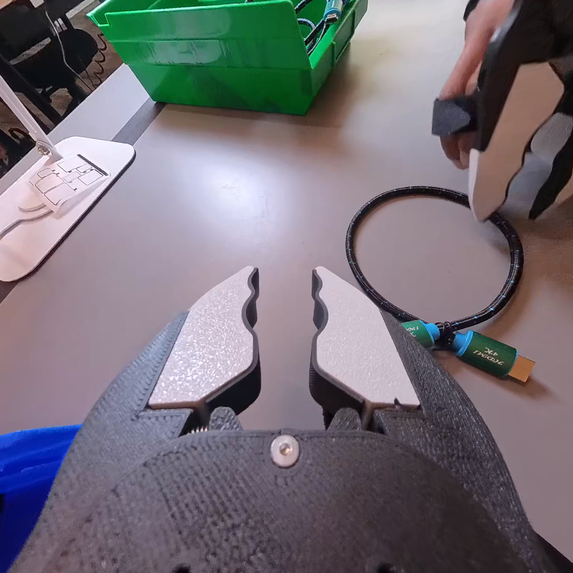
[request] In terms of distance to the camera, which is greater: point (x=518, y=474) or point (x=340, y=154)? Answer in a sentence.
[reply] Of point (x=518, y=474) and point (x=340, y=154), the more remote from the camera is point (x=340, y=154).
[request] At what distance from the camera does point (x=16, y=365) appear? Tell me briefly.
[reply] By my estimate, point (x=16, y=365) is 21.9 cm from the camera.
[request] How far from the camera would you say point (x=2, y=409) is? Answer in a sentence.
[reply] The estimated depth of point (x=2, y=409) from the camera is 20.3 cm.
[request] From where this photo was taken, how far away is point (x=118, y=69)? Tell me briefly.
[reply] The z-distance from the camera to point (x=118, y=69) is 46.7 cm.
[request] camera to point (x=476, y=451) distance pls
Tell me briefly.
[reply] Looking through the camera, point (x=476, y=451) is about 5.4 cm away.
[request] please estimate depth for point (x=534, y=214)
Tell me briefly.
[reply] Along the camera's viewing axis, point (x=534, y=214) is 18.0 cm out.
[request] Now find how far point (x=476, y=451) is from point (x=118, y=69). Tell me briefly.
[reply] The estimated distance from point (x=476, y=451) to point (x=118, y=69) is 71.8 cm.
